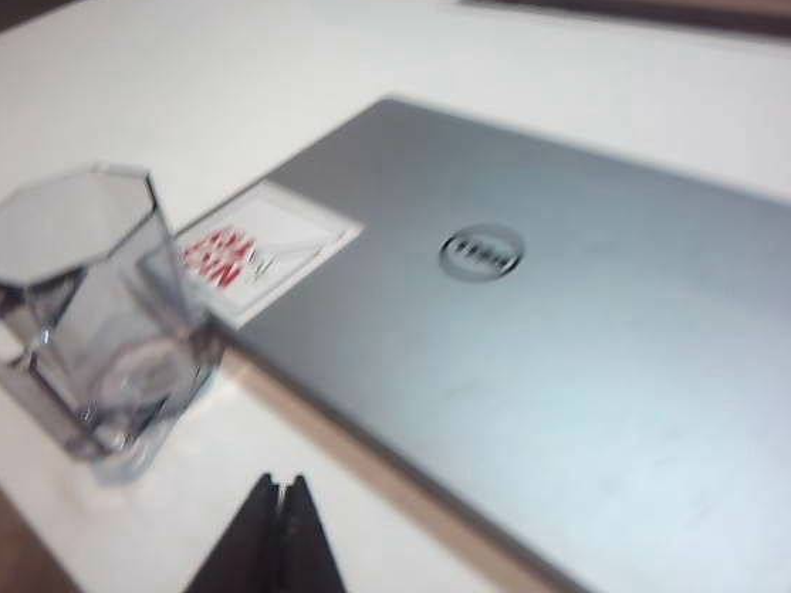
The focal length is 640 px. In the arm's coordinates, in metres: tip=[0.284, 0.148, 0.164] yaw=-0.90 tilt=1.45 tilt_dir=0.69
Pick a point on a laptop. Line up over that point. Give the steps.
Laptop: at (550, 353)
Spot straight below the gripper: below the image
Offset right in the image ≈ 0.076 m
Offset up in the image ≈ 0.135 m
Image right, in the arm's axes = (cos(yaw), sin(yaw)) = (cos(-0.90), sin(-0.90)) = (0.622, -0.783)
Image up, in the arm's axes = (-sin(yaw), cos(yaw)) = (0.783, 0.622)
Move = offset right × image right + offset up × image up = 0.076 × (0.622, -0.783) + 0.135 × (0.783, 0.622) = (0.153, 0.024) m
New position = tip + move = (0.284, 0.148) + (0.153, 0.024) = (0.437, 0.172) m
Length of the move = √(0.153² + 0.024²) = 0.155 m
Lined up to begin with (within 0.02 m)? 0.155 ≥ 0.02, so no
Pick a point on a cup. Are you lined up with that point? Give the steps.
Cup: at (83, 317)
Spot straight below the gripper: below the image
Offset right in the image ≈ -0.102 m
Offset up in the image ≈ 0.121 m
Image right, in the arm's axes = (cos(yaw), sin(yaw)) = (cos(-0.90), sin(-0.90)) = (0.622, -0.783)
Image up, in the arm's axes = (-sin(yaw), cos(yaw)) = (0.783, 0.622)
Move = offset right × image right + offset up × image up = -0.102 × (0.622, -0.783) + 0.121 × (0.783, 0.622) = (0.031, 0.155) m
New position = tip + move = (0.284, 0.148) + (0.031, 0.155) = (0.315, 0.303) m
Length of the move = √(0.031² + 0.155²) = 0.158 m
Lined up (within 0.02 m)? 0.158 ≥ 0.02, so no
